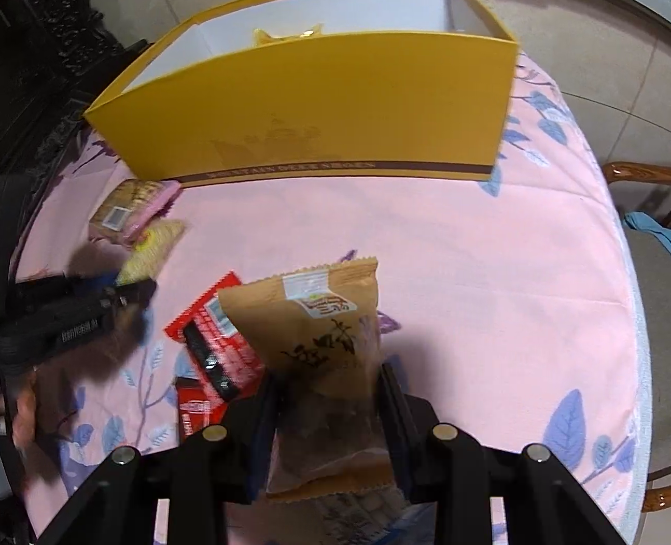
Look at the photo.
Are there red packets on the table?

Yes, there are red packets on the table.

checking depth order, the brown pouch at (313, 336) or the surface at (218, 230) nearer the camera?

The brown pouch at (313, 336).

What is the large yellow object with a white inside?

It is an open box.

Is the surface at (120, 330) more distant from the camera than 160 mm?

Yes.

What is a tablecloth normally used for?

It is used to cover and protect a table.

